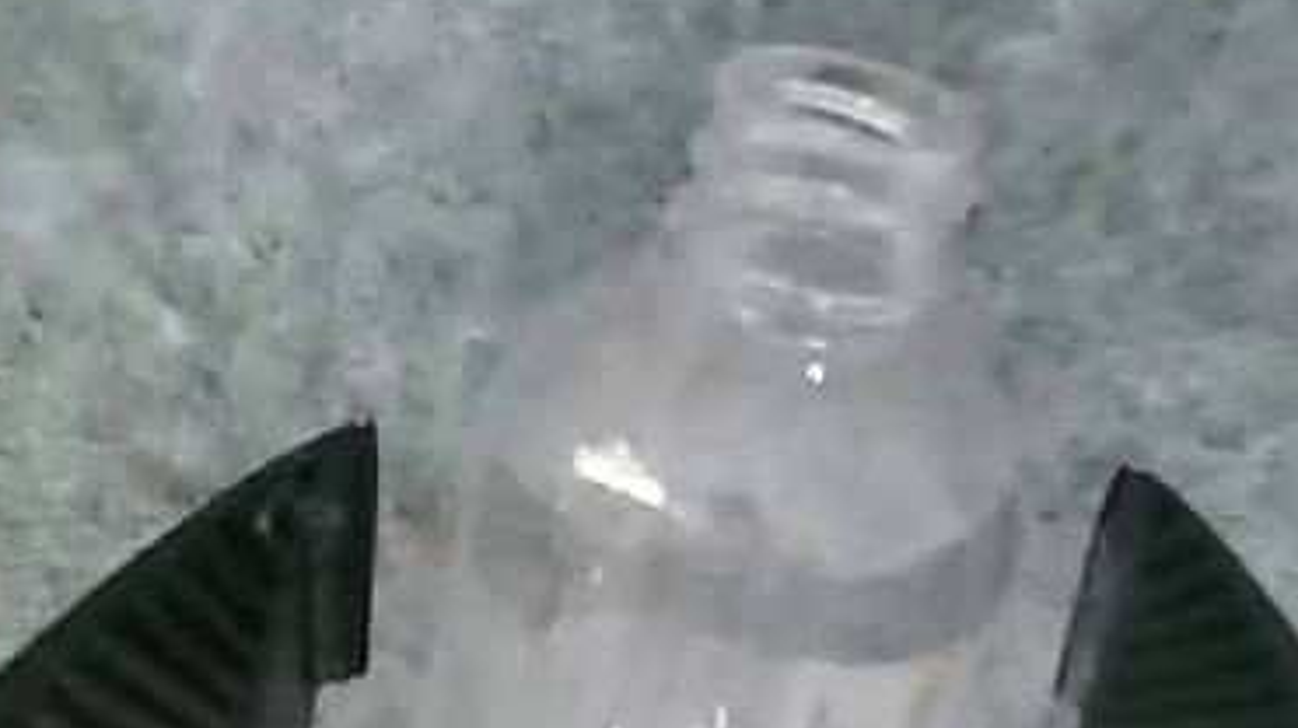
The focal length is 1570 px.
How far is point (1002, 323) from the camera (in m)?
0.136
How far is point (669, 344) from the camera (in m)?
0.137
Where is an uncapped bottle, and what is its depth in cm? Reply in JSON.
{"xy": [746, 439], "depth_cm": 13.6}
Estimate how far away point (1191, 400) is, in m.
0.138
